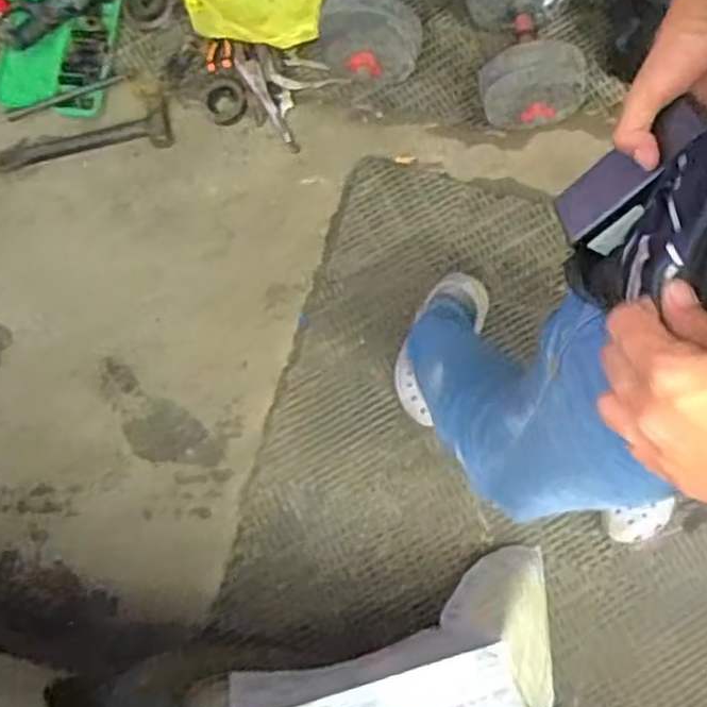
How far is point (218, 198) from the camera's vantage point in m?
1.454

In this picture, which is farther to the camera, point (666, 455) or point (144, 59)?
point (144, 59)

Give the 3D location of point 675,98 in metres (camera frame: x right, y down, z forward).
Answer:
(0.225, -0.179, 0.499)

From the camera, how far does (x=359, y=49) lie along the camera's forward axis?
130.2 cm

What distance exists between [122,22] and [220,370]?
0.713 metres

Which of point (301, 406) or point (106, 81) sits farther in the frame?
point (106, 81)

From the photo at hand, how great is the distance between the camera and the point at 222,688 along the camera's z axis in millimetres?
1009

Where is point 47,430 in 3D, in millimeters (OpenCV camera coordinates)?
(-533, 132, 1422)

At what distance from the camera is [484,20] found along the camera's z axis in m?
1.358

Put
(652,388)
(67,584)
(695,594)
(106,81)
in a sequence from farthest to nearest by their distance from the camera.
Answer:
1. (106,81)
2. (67,584)
3. (695,594)
4. (652,388)

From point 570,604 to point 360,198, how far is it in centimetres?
79.4

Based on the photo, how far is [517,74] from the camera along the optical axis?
1.210 m

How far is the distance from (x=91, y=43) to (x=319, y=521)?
0.999 m

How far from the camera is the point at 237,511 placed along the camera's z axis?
132.3cm

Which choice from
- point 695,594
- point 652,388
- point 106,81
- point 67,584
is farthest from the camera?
point 106,81

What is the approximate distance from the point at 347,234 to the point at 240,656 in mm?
718

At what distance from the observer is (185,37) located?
4.864ft

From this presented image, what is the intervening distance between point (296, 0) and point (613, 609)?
1257mm

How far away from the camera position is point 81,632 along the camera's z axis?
1294mm

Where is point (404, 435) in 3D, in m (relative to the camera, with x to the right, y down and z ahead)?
(0.092, 0.138, 1.299)

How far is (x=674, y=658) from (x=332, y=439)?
0.664 meters

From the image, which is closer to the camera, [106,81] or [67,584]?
[67,584]

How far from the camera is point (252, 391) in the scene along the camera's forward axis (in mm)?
1365
